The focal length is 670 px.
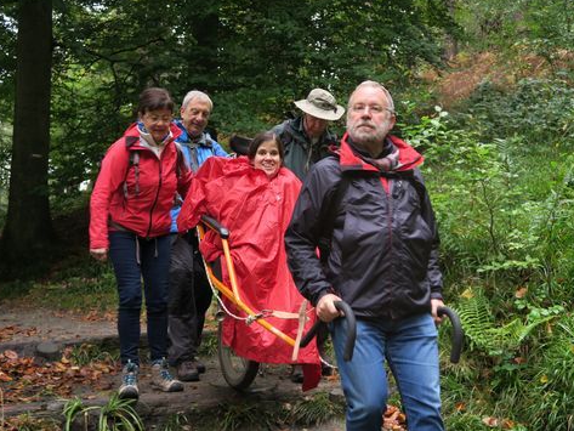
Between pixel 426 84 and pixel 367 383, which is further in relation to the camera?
pixel 426 84

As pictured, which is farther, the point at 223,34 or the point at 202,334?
the point at 223,34

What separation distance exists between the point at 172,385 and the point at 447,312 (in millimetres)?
2659

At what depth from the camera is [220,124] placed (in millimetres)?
9643

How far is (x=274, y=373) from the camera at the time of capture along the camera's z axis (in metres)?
6.13

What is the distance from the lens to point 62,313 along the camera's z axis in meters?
10.0

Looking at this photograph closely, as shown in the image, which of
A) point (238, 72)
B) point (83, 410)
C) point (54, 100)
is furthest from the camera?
point (54, 100)

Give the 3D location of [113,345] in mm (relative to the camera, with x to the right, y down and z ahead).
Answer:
(-1806, 1352, 6990)

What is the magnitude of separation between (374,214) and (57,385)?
378 centimetres

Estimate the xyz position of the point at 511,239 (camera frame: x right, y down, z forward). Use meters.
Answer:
(2.33, 0.25, 6.92)

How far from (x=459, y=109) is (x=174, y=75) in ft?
21.2

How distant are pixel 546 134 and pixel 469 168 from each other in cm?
414

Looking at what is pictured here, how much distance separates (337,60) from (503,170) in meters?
3.36

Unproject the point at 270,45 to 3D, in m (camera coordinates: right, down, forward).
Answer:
(-0.27, -2.66, 10.57)

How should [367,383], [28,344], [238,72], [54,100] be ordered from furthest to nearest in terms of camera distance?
[54,100] > [238,72] > [28,344] > [367,383]

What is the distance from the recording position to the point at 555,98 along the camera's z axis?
1202 cm

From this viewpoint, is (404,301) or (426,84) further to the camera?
(426,84)

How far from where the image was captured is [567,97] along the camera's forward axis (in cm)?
1185

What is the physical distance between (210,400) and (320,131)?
244 cm

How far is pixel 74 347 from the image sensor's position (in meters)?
6.74

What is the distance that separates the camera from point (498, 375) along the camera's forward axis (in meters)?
5.79

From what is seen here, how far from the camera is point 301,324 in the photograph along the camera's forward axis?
3988 mm

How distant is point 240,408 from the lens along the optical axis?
512cm
